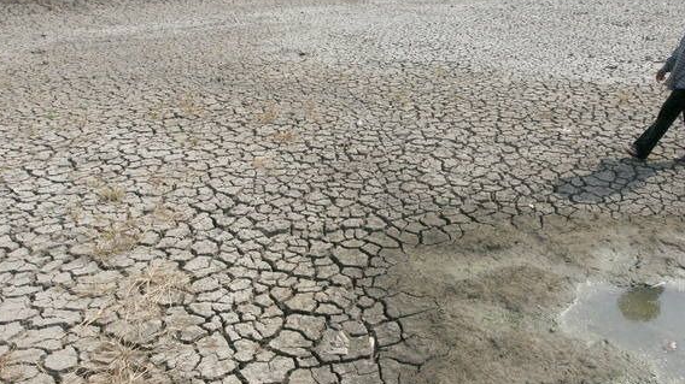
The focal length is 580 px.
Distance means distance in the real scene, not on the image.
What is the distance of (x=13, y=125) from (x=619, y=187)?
19.9 feet

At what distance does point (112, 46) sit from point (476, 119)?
6.39m

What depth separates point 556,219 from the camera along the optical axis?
14.4ft

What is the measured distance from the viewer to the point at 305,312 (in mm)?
3511

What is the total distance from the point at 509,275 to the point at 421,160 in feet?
5.83

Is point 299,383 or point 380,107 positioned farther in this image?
point 380,107

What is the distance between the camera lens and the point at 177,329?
3393mm

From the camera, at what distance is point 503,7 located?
12.8 metres

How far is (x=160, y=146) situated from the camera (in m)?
5.77

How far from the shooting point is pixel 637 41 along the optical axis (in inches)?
376

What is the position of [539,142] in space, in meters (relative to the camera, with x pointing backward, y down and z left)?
(-5.62, -0.48, -1.92)

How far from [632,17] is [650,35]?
1.87 meters

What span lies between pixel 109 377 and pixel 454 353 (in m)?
1.83

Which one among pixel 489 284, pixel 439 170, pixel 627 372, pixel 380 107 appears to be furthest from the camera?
pixel 380 107

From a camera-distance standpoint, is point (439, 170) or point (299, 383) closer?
point (299, 383)

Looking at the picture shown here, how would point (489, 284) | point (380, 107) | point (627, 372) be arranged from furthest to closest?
point (380, 107), point (489, 284), point (627, 372)

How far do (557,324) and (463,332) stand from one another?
0.57m

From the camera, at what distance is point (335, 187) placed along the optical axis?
16.2 feet

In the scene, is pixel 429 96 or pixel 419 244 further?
pixel 429 96

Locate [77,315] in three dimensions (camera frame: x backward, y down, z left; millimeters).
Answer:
(-3505, 737, 1565)

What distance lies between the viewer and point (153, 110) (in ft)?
22.0

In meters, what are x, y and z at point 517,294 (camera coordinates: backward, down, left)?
(-3.62, 0.65, -1.11)

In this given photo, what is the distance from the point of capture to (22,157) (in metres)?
5.61
